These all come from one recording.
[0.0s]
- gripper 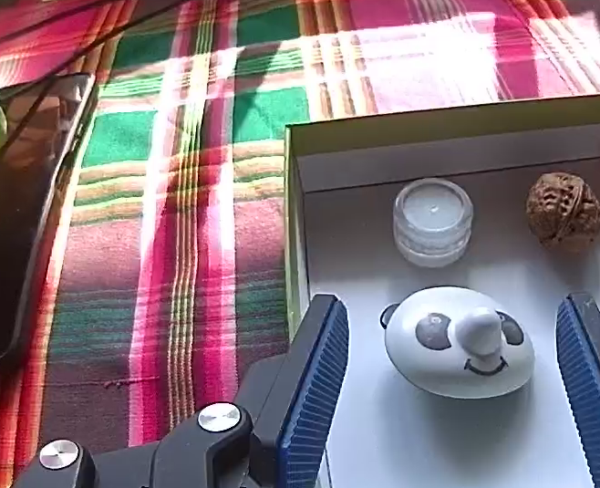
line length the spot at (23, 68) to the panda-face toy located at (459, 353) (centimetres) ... 31
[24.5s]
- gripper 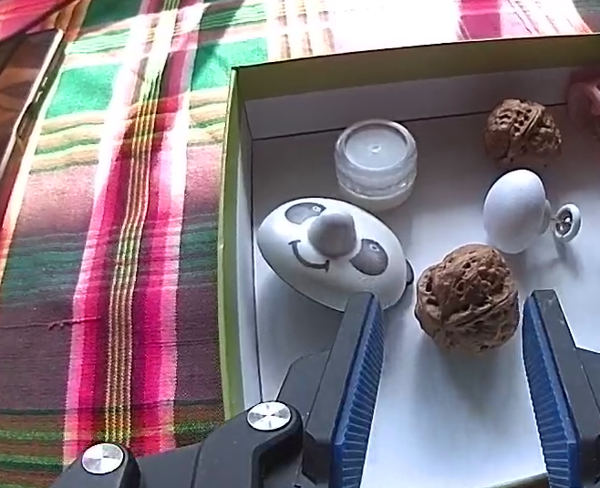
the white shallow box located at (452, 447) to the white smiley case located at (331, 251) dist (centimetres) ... 6
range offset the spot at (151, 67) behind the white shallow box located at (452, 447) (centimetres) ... 11
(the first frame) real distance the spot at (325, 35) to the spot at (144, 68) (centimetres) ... 10
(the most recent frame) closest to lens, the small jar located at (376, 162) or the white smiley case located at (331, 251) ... white smiley case
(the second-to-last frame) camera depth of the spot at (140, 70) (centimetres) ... 29
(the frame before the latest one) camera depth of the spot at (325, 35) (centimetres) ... 29
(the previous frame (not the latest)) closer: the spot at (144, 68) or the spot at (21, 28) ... spot at (144, 68)
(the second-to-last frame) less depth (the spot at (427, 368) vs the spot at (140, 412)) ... spot at (427, 368)
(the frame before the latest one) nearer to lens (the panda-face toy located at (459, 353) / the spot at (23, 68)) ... panda-face toy located at (459, 353)
